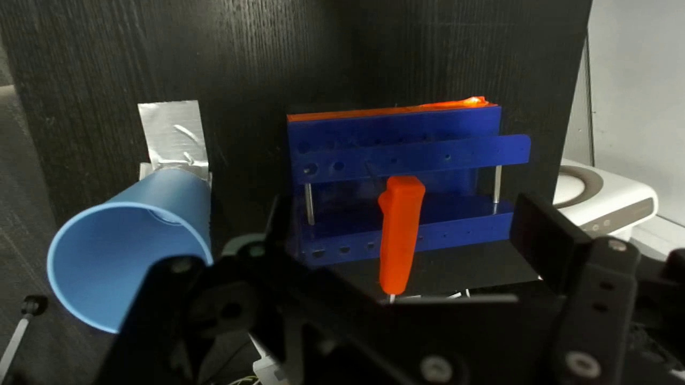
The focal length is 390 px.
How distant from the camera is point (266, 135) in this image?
1.242ft

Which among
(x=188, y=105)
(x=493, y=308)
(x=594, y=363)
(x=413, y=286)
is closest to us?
(x=594, y=363)

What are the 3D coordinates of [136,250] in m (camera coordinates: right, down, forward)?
(-0.170, 0.047, 0.323)

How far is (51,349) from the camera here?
41.4cm

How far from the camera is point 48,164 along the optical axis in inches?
13.83

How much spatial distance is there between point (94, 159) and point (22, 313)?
184mm

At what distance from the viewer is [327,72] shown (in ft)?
1.221

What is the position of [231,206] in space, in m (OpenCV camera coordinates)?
(-0.112, 0.012, 0.393)

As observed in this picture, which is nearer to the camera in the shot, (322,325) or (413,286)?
(322,325)

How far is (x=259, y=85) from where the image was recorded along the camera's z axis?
364 mm

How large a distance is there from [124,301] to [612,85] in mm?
1480

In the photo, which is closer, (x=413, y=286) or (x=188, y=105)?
(x=188, y=105)

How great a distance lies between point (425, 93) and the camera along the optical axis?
397mm

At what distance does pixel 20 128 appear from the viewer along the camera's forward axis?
0.340m

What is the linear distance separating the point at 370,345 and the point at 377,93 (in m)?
0.341

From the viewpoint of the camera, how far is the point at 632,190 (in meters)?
1.137

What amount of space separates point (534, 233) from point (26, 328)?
48.6 cm

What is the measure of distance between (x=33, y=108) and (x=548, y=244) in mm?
398

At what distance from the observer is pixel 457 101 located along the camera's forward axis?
15.82 inches

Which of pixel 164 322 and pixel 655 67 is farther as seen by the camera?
pixel 655 67

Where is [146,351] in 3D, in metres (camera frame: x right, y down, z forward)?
(-0.038, 0.031, 0.076)

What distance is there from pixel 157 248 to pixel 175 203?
11.4 cm

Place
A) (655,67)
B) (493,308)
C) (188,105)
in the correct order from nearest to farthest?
(493,308)
(188,105)
(655,67)
